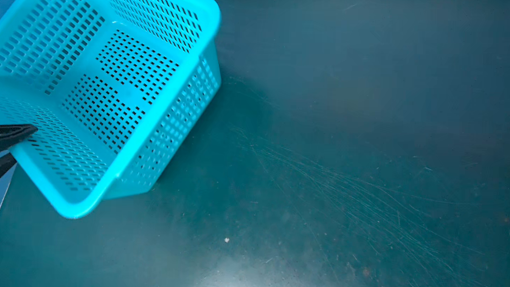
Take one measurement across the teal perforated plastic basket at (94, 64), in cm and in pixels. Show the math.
Actual size ≈ 32.3 cm
Opposite edges: (5, 13), (183, 139)
Size in the image = √((183 − 5)² + (139 − 13)²) = 218 px
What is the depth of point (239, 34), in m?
0.362
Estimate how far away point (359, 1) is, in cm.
30.9
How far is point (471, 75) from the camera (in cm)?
25.4
